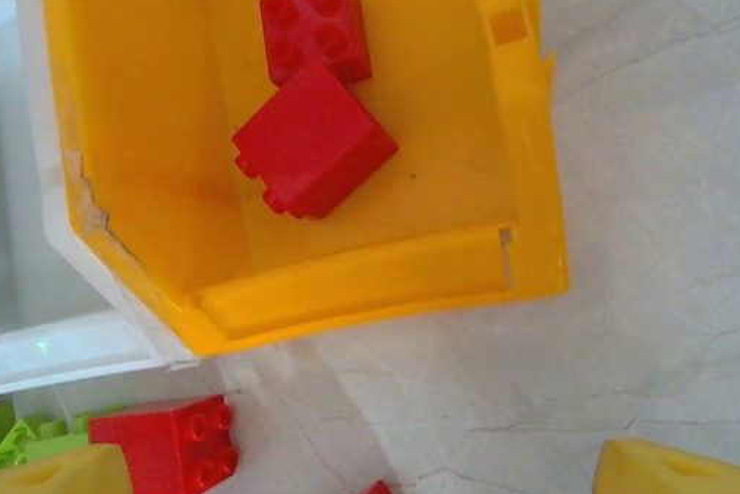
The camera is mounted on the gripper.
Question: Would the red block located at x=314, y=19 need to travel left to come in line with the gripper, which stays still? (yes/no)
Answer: no

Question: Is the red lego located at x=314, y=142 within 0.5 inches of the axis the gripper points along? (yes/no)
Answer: no

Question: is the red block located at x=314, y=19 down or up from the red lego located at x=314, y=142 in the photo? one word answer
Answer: up

